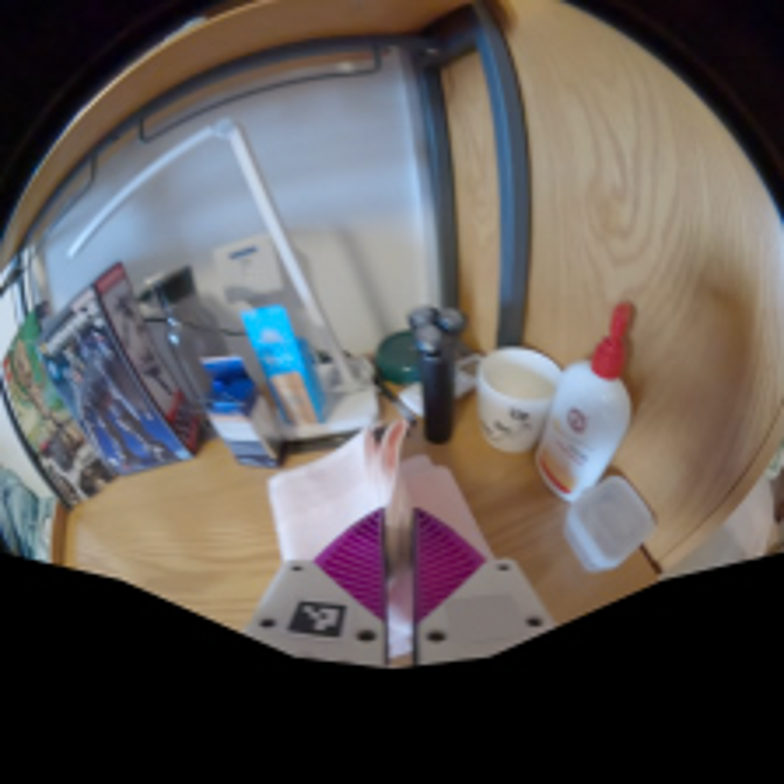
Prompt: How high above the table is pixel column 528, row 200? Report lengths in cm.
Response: 26.5 cm

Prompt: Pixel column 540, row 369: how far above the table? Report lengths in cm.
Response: 7.9 cm

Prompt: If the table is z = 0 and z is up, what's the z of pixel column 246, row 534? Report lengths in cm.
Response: 0.0 cm

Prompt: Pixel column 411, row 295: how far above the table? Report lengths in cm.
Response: 7.7 cm

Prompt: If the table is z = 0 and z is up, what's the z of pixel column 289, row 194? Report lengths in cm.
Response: 29.7 cm

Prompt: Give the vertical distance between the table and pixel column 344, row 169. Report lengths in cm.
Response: 31.8 cm

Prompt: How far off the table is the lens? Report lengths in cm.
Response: 29.0 cm

